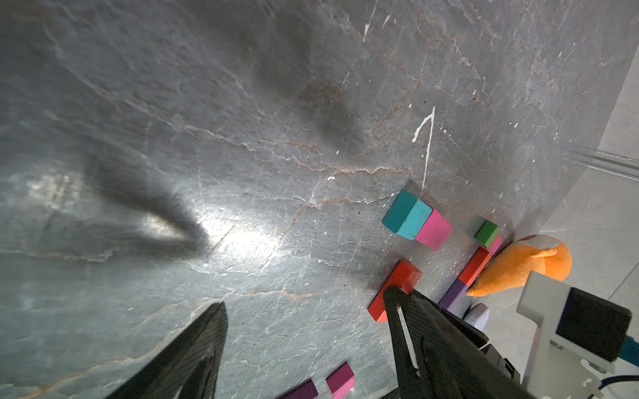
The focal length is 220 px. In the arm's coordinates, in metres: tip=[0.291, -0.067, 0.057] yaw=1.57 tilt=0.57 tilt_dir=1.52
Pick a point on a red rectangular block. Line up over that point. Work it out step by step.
Red rectangular block: pixel (404, 277)
Where the gripper would land: (276, 252)
Gap right in the image ≈ 0.115 m
Gap up in the image ≈ -0.077 m
Image right, in the arm's axes = (cos(yaw), sin(yaw)) = (cos(1.57), sin(1.57)) = (0.001, 1.000)
Image up, in the arm's axes = (-sin(yaw), cos(yaw)) = (-1.000, 0.001)
Move = gap right × image right + gap up × image up = 0.115 × (0.001, 1.000) + (-0.077) × (-1.000, 0.001) = (0.077, 0.115) m
Goal = tip + move = (0.291, -0.067) + (0.077, 0.115) = (0.368, 0.048) m
Distance to move = √(0.077² + 0.115²) = 0.138 m
Lined up to begin with (within 0.02 m)? 0.138 ≥ 0.02, so no
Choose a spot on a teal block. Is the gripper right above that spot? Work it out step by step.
Teal block: pixel (409, 212)
Where the gripper would land: (276, 252)
Gap right in the image ≈ 0.095 m
Gap up in the image ≈ 0.000 m
Image right, in the arm's axes = (cos(yaw), sin(yaw)) = (cos(1.57), sin(1.57)) = (0.001, 1.000)
Image up, in the arm's axes = (-sin(yaw), cos(yaw)) = (-1.000, 0.001)
Move = gap right × image right + gap up × image up = 0.095 × (0.001, 1.000) + 0.000 × (-1.000, 0.001) = (0.000, 0.095) m
Goal = tip + move = (0.291, -0.067) + (0.000, 0.095) = (0.291, 0.028) m
Distance to move = √(0.000² + 0.095²) = 0.095 m
Lined up (within 0.02 m)? 0.095 ≥ 0.02, so no
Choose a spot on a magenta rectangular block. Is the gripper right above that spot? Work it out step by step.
Magenta rectangular block: pixel (498, 241)
Where the gripper would land: (276, 252)
Gap right in the image ≈ 0.342 m
Gap up in the image ≈ -0.138 m (measured in the arm's xy plane; from this camera angle, the point appears above the landing spot)
Image right, in the arm's axes = (cos(yaw), sin(yaw)) = (cos(1.57), sin(1.57)) = (0.001, 1.000)
Image up, in the arm's axes = (-sin(yaw), cos(yaw)) = (-1.000, 0.001)
Move = gap right × image right + gap up × image up = 0.342 × (0.001, 1.000) + (-0.138) × (-1.000, 0.001) = (0.138, 0.342) m
Goal = tip + move = (0.291, -0.067) + (0.138, 0.342) = (0.429, 0.275) m
Distance to move = √(0.138² + 0.342²) = 0.369 m
Lined up (within 0.02 m)? 0.369 ≥ 0.02, so no
